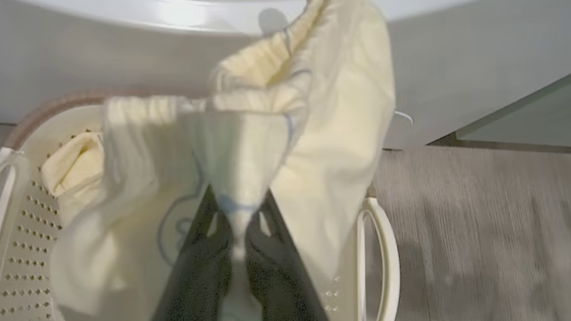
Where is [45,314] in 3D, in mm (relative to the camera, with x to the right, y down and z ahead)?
(-213, 139, 330)

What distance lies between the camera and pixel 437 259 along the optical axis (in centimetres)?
49.9

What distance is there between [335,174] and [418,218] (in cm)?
42.3

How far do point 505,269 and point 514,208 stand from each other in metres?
0.09

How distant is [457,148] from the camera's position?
1.830 ft

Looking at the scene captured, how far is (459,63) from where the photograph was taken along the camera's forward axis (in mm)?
279

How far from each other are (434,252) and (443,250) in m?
0.01

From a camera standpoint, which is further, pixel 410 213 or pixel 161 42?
pixel 410 213

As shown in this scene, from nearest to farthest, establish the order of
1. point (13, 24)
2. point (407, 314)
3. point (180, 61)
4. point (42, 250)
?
point (13, 24)
point (180, 61)
point (42, 250)
point (407, 314)

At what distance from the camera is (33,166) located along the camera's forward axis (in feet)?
0.97

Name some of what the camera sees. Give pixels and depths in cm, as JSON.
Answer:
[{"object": "basket", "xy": [25, 266], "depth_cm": 29.9}, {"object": "clothes", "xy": [326, 115], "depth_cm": 11.7}]

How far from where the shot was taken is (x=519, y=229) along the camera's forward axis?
548mm

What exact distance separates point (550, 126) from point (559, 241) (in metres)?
0.23

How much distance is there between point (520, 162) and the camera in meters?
0.58

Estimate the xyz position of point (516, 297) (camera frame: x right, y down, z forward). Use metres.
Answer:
(0.283, 0.169, 0.517)

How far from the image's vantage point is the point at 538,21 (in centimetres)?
23.2

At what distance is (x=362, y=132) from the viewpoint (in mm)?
124

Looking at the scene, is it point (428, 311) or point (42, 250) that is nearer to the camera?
point (42, 250)
